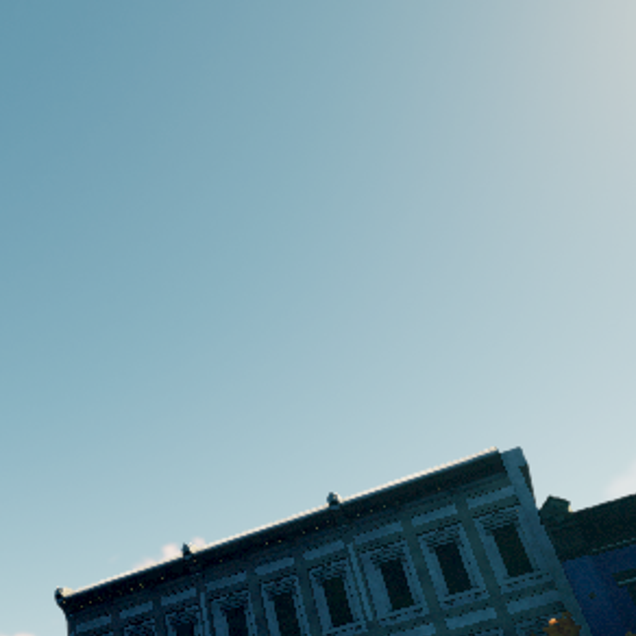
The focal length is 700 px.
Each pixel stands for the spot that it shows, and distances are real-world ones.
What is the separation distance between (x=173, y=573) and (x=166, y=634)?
6.29 ft

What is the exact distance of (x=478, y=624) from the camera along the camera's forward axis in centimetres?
1808

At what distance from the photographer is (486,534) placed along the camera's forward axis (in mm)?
19492

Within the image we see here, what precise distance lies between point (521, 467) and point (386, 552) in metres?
4.53

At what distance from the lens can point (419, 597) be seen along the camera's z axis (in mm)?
19056

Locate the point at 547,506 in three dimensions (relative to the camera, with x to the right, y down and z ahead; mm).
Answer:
(5684, 4908, 18173)

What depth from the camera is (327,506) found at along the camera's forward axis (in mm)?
20843

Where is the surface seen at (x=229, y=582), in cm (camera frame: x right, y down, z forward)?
(-277, 838, 2075)

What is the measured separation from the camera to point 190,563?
68.7 feet

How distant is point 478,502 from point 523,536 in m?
1.49

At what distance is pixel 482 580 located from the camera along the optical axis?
18.9 metres

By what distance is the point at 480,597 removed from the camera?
61.1 ft

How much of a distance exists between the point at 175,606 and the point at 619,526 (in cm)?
1284

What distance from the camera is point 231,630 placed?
65.6 ft

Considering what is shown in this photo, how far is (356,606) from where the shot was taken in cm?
1939

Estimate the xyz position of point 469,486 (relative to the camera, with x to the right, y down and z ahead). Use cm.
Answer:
(419, 494, 2017)
